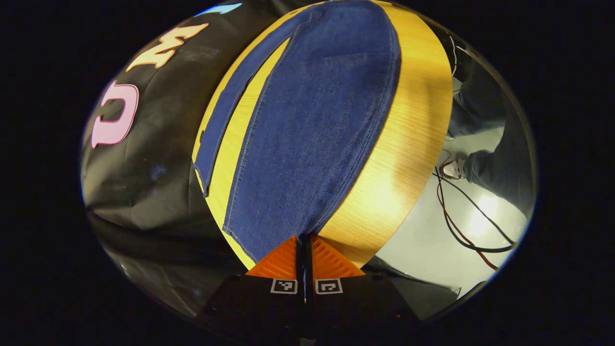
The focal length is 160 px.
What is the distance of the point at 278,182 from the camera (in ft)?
0.54

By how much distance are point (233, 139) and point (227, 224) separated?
178 mm

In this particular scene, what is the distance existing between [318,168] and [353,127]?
0.05 meters

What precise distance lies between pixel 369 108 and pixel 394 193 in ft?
0.25

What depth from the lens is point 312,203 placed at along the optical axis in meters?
0.13

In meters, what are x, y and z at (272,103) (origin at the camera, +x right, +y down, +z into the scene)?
(-0.046, -0.111, 0.180)

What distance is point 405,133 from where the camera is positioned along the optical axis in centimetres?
8.9

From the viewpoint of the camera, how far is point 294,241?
0.396 ft

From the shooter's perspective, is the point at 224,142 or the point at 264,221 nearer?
the point at 264,221

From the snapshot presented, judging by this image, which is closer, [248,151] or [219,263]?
[248,151]

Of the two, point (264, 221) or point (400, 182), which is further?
point (264, 221)

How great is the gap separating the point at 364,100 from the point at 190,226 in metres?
0.76

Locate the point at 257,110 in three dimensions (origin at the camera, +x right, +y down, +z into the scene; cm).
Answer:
(-7.3, -11.2, 20.1)

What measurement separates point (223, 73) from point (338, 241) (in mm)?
681

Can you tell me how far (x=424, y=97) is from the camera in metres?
0.07

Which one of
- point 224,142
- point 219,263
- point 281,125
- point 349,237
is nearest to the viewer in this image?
point 349,237

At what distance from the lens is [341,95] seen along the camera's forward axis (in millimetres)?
120

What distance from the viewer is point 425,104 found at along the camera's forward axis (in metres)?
0.08

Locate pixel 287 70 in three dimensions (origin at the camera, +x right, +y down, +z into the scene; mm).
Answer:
(-27, -168, 166)

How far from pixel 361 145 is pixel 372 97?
0.05 metres

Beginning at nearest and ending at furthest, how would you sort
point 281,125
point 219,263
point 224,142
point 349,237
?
point 349,237
point 281,125
point 224,142
point 219,263

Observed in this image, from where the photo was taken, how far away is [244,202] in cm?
20.8

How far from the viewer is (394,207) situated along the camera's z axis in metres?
0.09
